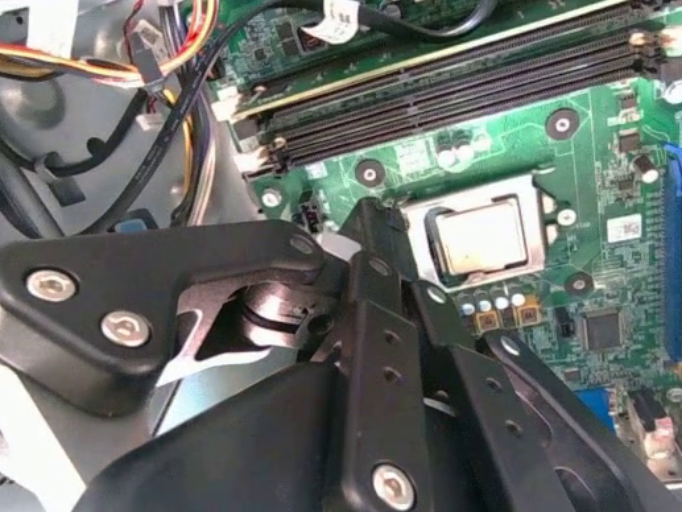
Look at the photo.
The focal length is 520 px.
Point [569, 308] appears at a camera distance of 24.4 cm.
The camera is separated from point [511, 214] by 21.4 cm.
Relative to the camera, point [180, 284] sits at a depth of 8.6 cm.
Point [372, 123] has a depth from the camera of 20.1 cm.
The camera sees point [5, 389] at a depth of 7.0 cm.
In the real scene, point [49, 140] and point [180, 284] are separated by 19.2 cm, point to point.
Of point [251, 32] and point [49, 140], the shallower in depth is point [251, 32].
